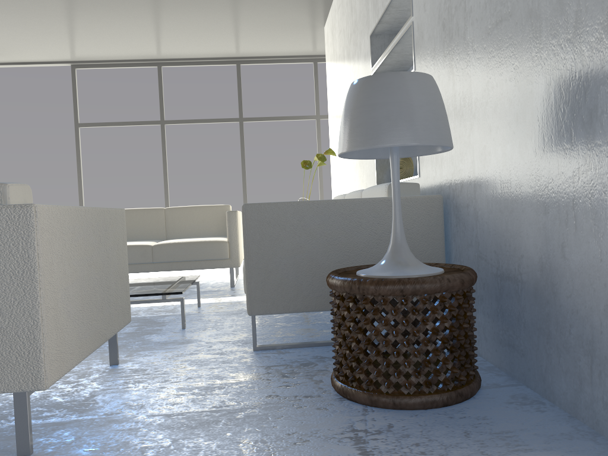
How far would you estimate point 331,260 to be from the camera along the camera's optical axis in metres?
2.07

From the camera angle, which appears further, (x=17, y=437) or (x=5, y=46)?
(x=5, y=46)

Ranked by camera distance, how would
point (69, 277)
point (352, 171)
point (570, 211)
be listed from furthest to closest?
point (352, 171)
point (69, 277)
point (570, 211)

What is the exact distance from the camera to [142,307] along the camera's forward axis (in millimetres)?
3300

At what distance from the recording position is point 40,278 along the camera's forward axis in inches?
48.2

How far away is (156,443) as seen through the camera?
1280 mm

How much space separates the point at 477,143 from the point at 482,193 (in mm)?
174

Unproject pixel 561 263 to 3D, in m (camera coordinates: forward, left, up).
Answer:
(1.34, -0.65, -0.09)

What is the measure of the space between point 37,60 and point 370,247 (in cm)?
576

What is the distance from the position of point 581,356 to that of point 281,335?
134cm

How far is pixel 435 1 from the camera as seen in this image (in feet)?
7.09

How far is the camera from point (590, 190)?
120 cm

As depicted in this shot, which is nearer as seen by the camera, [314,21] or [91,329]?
[91,329]

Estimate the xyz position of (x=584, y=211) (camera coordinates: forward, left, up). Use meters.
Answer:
(1.23, -0.66, 0.04)

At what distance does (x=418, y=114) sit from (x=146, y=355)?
1427mm

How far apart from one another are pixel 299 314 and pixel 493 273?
1.31 m

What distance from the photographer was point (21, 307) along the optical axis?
1218mm

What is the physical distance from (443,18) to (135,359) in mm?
1811

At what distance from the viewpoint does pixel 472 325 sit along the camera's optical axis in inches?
60.5

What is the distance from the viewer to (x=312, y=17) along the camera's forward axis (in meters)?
5.27

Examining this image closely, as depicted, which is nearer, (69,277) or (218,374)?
(69,277)

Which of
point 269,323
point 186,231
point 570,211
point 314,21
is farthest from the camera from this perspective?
point 314,21

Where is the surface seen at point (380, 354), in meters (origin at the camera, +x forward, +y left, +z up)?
(1.44, -0.21, -0.34)
